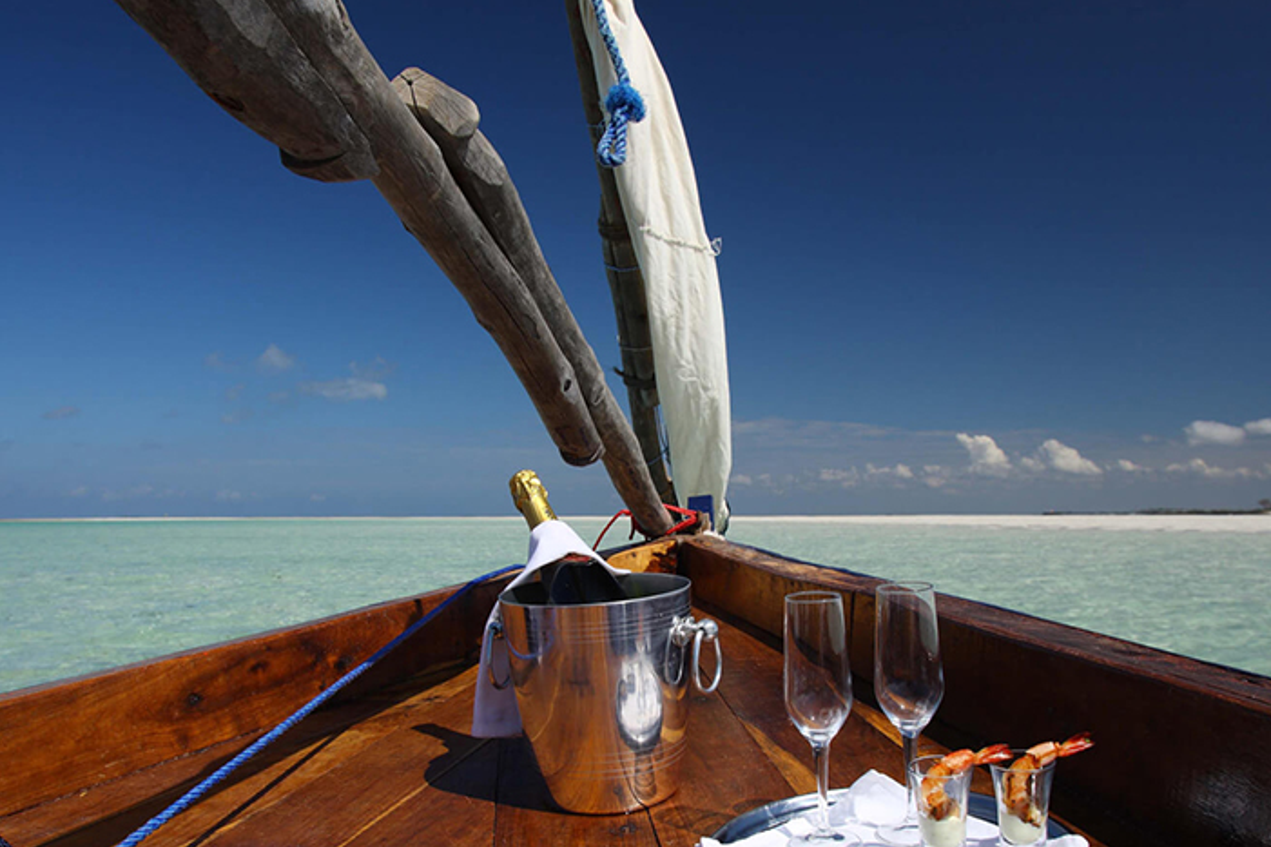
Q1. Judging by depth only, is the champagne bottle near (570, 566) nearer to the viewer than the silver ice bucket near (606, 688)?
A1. No.

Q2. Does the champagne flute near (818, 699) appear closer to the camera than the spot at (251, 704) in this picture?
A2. Yes.

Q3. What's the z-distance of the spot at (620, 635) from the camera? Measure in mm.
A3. Approx. 868 mm.

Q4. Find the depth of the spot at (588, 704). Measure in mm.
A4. Approx. 877 mm.

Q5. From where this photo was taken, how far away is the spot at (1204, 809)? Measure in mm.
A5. Approx. 729 mm.

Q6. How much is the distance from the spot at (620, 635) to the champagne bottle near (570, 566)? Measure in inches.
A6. Approx. 10.8 in.

